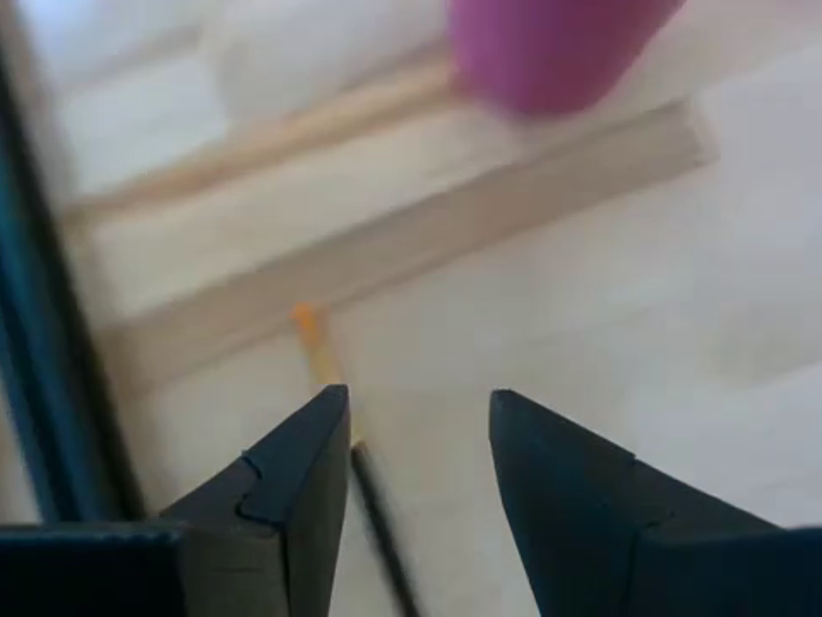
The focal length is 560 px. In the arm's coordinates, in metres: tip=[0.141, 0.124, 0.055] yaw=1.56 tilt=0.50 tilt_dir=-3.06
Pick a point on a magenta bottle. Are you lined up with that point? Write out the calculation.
Magenta bottle: pixel (576, 62)
Going straight down, the gripper lands at: (413, 405)
Gap right in the image ~ 0.041 m
Gap up in the image ~ 0.084 m
Image right, in the arm's axes = (cos(yaw), sin(yaw)) = (cos(1.56), sin(1.56)) = (0.011, 1.000)
Image up, in the arm's axes = (-sin(yaw), cos(yaw)) = (-1.000, 0.011)
Move = gap right * image right + gap up * image up = 0.041 * (0.011, 1.000) + 0.084 * (-1.000, 0.011) = (-0.084, 0.042) m
New position = tip + move = (0.141, 0.124) + (-0.084, 0.042) = (0.057, 0.166) m
Length of the move = sqrt((-0.084)**2 + 0.042**2) = 0.094 m
Lined up (within 0.02 m)? 0.094 >= 0.02, so no
